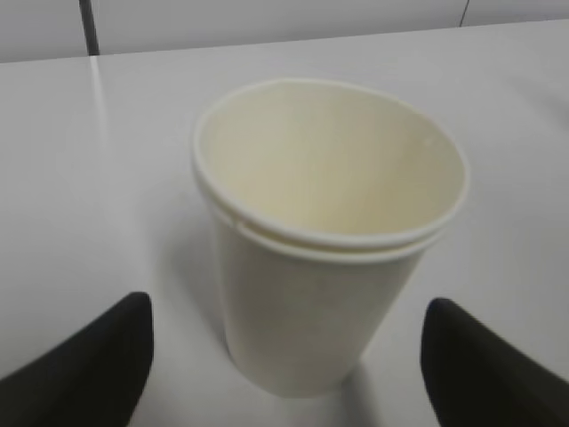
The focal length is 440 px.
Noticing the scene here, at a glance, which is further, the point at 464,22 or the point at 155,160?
the point at 464,22

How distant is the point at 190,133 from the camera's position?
10.29 inches

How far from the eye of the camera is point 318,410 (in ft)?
0.471

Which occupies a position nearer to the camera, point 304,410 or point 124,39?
point 304,410

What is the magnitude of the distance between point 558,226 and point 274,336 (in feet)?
0.595

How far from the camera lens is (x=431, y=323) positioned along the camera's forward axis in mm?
113

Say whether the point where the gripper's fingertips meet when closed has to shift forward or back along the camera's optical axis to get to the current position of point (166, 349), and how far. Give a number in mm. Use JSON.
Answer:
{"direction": "forward", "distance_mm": 34}

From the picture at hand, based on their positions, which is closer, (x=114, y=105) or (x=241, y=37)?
(x=114, y=105)

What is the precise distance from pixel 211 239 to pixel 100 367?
0.357ft

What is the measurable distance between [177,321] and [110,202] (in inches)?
3.01

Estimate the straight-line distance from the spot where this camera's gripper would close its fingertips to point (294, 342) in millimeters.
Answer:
9

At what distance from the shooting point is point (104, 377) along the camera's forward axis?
0.299 feet

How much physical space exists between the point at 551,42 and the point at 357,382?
464 mm

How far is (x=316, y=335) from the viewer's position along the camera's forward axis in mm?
119

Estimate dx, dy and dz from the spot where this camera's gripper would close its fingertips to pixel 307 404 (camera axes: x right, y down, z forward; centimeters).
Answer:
(0.5, 3.6, 2.4)

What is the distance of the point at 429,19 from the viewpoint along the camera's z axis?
470 mm

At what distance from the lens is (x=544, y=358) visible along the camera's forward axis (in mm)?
168

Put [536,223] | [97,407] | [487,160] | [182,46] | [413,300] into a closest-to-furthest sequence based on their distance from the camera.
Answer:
[97,407] → [413,300] → [536,223] → [487,160] → [182,46]

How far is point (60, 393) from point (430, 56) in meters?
0.400

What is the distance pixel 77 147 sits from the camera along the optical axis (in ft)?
0.789

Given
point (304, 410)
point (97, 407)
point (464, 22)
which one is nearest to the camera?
point (97, 407)

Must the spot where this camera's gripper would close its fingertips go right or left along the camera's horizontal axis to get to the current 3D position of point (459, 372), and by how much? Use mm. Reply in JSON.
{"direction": "right", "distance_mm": 37}

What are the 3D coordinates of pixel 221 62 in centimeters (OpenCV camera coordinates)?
(-4.9, -10.7, 34.5)

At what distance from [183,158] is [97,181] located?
1.80 inches

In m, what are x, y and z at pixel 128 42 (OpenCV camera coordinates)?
(-0.122, -0.123, 0.345)

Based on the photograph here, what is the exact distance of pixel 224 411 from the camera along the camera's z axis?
14.0 centimetres

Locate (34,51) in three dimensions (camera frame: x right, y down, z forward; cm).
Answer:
(-18.2, -10.7, 32.1)
